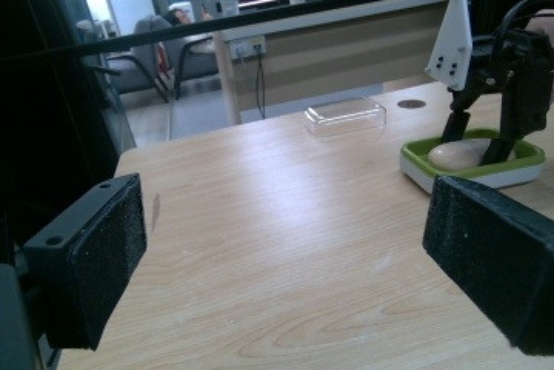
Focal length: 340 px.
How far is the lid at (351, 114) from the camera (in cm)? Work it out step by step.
Physical size ~ 13.2 cm
Edges: (305, 123), (383, 109)
Apparent size = sqrt((383 - 305)**2 + (123 - 109)**2) = 79 px
Depth = focal length * physical size / apparent size = 340 * 13.2 / 79 = 56.8 cm
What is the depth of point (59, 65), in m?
1.172
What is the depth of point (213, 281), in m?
0.321
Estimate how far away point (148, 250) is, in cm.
37.6
